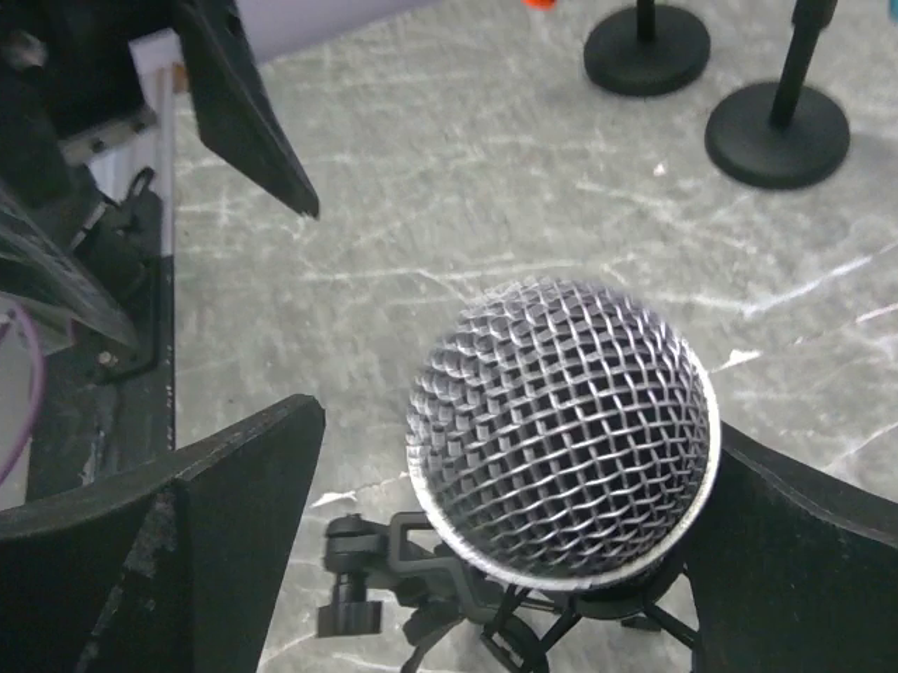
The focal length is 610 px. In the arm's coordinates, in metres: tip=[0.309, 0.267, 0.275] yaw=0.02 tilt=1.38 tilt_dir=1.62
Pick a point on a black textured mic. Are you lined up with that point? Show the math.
Black textured mic: pixel (545, 358)
Going straight down, the gripper lands at: (572, 567)
Offset right in the picture: about 0.020 m, ignoring height (the point only appears left of the landing spot because of the viewpoint)
Offset up in the picture: about -0.009 m, ignoring height (the point only appears above the landing spot because of the viewpoint)
Picture right, in the arm's axes = (cos(yaw), sin(yaw)) = (cos(0.02), sin(0.02)) = (1.000, 0.020)
Picture up, in the arm's axes = (-sin(yaw), cos(yaw)) = (-0.020, 1.000)
Move = offset right * picture right + offset up * picture up = 0.020 * (1.000, 0.020) + (-0.009) * (-0.020, 1.000) = (0.020, -0.009) m
Target = tip + move = (0.309, 0.267) + (0.020, -0.009) = (0.329, 0.258) m
Distance to move = sqrt(0.020^2 + (-0.009)^2) = 0.022 m
Lined up (within 0.02 m)? 0.022 >= 0.02, so no
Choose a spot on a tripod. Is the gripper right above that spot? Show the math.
Tripod: pixel (376, 560)
Going straight down, the gripper lands at: (572, 567)
Offset right in the picture: about -0.045 m
Offset up in the picture: about -0.026 m
Picture right, in the arm's axes = (cos(yaw), sin(yaw)) = (cos(0.02), sin(0.02)) = (1.000, 0.020)
Picture up, in the arm's axes = (-sin(yaw), cos(yaw)) = (-0.020, 1.000)
Move = offset right * picture right + offset up * picture up = -0.045 * (1.000, 0.020) + (-0.026) * (-0.020, 1.000) = (-0.044, -0.027) m
Target = tip + move = (0.309, 0.267) + (-0.044, -0.027) = (0.265, 0.240) m
Distance to move = sqrt((-0.044)^2 + (-0.027)^2) = 0.052 m
Lined up (within 0.02 m)? 0.052 >= 0.02, so no
